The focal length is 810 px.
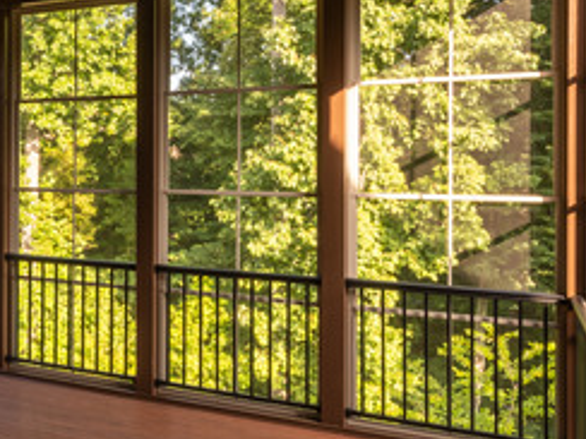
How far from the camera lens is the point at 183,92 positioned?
5.30 meters

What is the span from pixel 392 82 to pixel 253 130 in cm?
95

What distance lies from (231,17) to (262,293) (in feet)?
5.79

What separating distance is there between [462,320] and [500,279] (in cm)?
77

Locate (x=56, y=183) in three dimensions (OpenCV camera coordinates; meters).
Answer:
(-1.74, -0.27, 5.78)

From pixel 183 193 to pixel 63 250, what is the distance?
3.78 ft

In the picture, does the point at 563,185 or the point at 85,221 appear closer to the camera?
the point at 563,185

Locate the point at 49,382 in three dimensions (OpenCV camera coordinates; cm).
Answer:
(-172, 116, 552)

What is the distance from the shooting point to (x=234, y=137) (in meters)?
5.32

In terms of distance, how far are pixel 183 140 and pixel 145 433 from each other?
6.58 feet

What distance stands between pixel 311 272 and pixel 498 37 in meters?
1.69

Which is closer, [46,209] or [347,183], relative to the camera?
[347,183]

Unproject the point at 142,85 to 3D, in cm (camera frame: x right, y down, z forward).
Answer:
(-100, -89, 529)

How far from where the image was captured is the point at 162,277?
212 inches

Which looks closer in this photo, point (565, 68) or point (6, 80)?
point (565, 68)

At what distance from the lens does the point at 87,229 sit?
5.75 metres

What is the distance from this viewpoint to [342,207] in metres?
4.93

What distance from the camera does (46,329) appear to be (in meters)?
6.13

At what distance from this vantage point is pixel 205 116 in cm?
542

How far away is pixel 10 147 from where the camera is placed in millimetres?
5720

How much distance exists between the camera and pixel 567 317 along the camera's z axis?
468 cm
